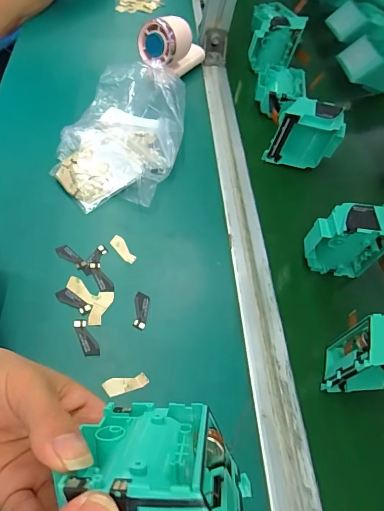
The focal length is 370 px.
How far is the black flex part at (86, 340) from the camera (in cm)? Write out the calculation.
Edge pixels: (78, 319), (94, 356)
Physical size ≈ 3.5 cm
Size in pixels = √((94 − 78)² + (356 − 319)²) = 40 px
Distance from the camera = focal length × physical size ÷ size in pixels = 370 × 3.5 ÷ 40 = 32.4 cm
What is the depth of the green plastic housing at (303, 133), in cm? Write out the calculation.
Edge pixels: (278, 120), (344, 135)
Physical size ≈ 8.4 cm
Size in pixels = √((344 − 278)² + (135 − 120)²) = 68 px
Distance from the camera = focal length × physical size ÷ size in pixels = 370 × 8.4 ÷ 68 = 45.7 cm
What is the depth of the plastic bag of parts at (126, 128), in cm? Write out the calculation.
Edge pixels: (139, 60), (139, 204)
Physical size ≈ 17.8 cm
Size in pixels = 204 − 60 = 144 px
Distance from the camera = focal length × physical size ÷ size in pixels = 370 × 17.8 ÷ 144 = 45.7 cm
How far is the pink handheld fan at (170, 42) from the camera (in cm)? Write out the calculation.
Edge pixels: (138, 50), (204, 50)
Physical size ≈ 9.4 cm
Size in pixels = 204 − 138 = 66 px
Distance from the camera = focal length × physical size ÷ size in pixels = 370 × 9.4 ÷ 66 = 52.7 cm
